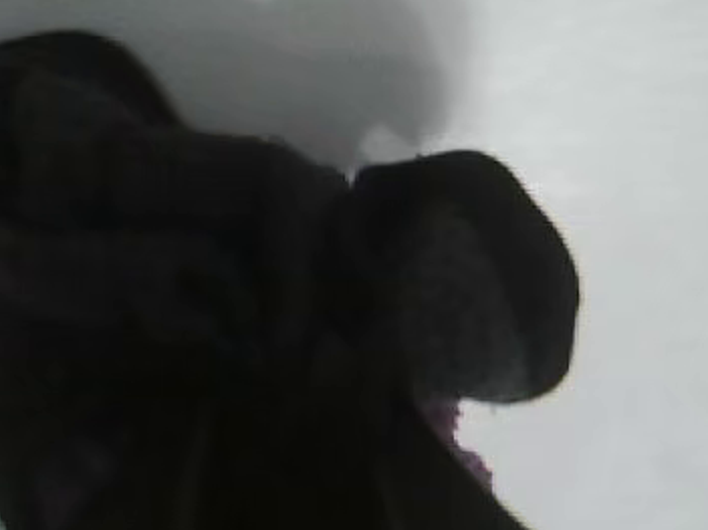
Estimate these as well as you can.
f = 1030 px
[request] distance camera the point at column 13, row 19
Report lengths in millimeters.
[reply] ~130 millimeters.
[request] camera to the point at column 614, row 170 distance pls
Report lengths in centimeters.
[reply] ~15.8 centimeters.
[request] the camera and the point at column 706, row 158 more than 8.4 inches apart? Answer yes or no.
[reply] No.
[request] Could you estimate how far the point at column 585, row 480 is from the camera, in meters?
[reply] ~0.183 meters.
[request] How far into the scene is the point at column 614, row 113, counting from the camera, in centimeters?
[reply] ~15.4 centimeters.
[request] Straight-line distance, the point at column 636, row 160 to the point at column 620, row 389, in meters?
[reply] ~0.041 meters.
